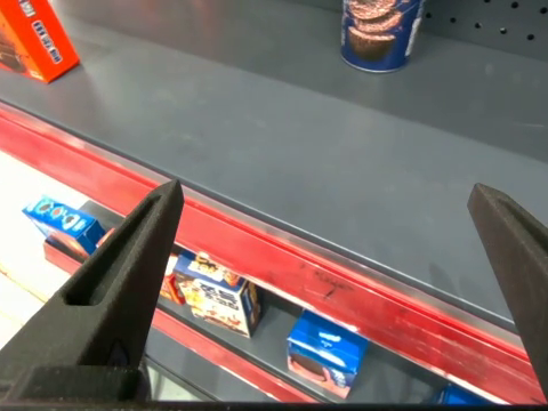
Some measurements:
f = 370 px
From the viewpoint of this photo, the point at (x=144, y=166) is 31 centimetres away.
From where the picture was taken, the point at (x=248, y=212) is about 27 centimetres away.
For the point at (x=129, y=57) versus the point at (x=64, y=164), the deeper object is the point at (x=129, y=57).
